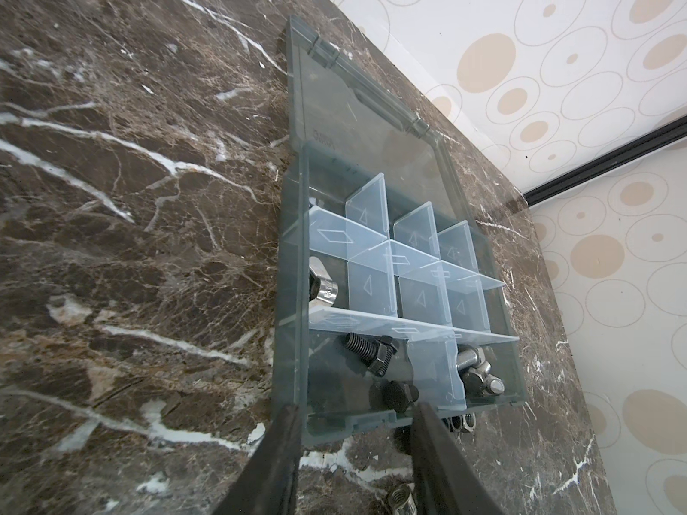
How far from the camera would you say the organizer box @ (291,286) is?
Roughly 19.4 centimetres.

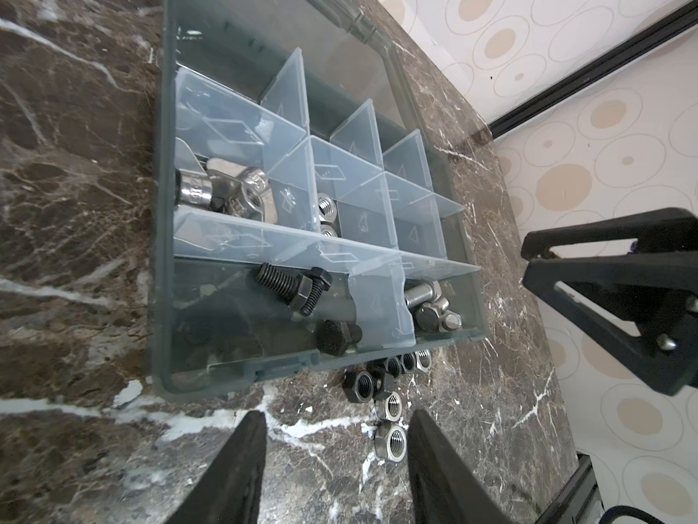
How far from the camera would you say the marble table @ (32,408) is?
Roughly 11.0 centimetres.

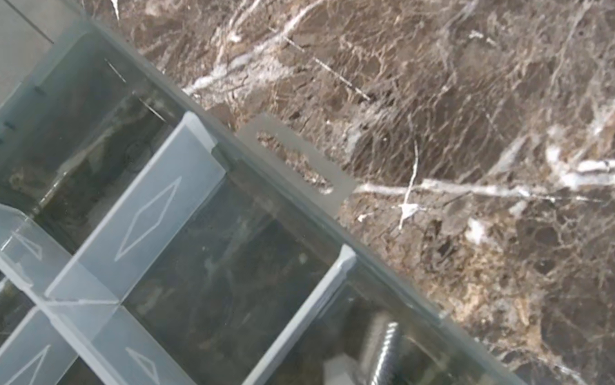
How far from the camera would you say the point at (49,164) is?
Roughly 19.9 centimetres.

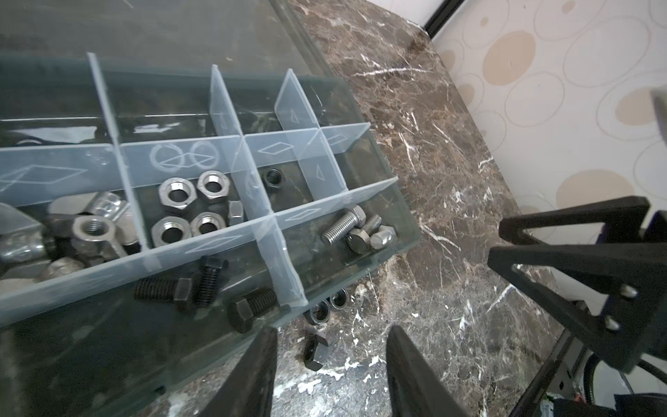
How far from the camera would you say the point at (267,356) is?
Roughly 7.9 centimetres.

